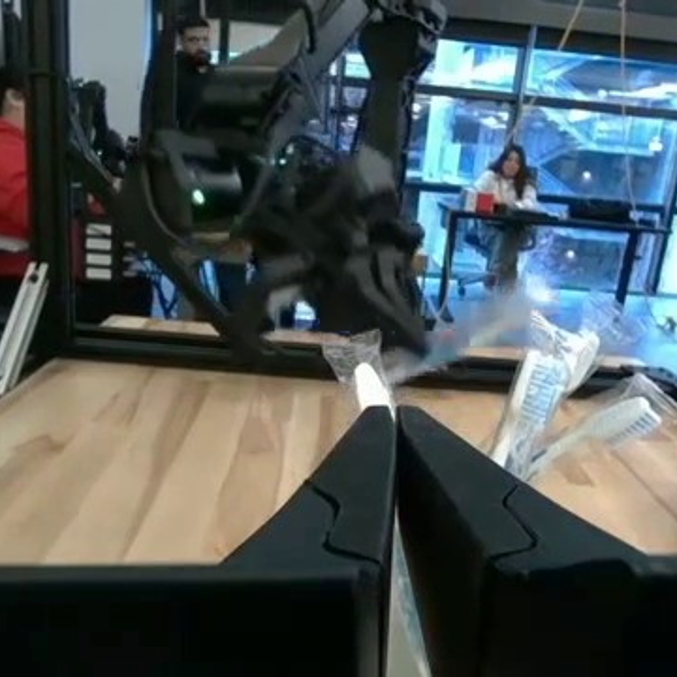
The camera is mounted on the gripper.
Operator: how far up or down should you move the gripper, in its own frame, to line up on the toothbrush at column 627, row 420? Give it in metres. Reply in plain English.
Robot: Go 0.074 m down.
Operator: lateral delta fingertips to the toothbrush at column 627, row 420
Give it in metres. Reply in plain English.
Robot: It's 0.112 m to the right.
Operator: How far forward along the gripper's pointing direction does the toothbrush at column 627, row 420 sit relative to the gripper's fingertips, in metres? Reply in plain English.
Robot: Estimated 0.142 m.
